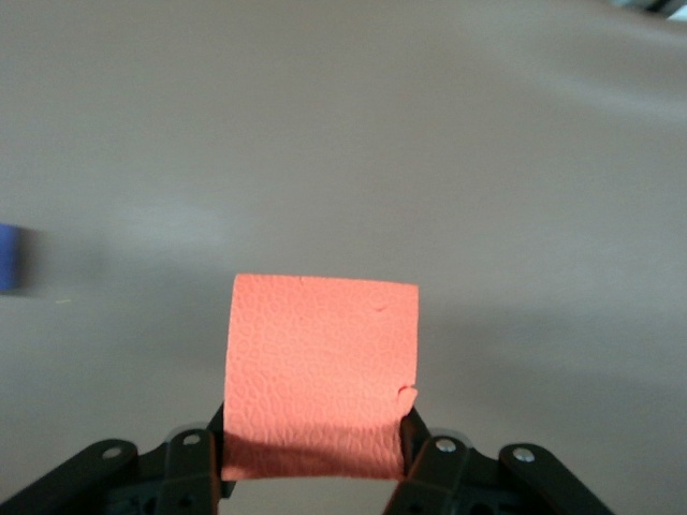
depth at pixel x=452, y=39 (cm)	34.5
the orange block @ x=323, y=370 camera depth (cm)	12.4
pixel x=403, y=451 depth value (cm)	12.5
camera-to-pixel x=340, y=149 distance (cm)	35.0
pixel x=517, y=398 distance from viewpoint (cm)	33.4
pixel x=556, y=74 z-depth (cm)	33.8
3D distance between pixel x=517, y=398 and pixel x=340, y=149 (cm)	25.0
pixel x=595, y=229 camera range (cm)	33.2
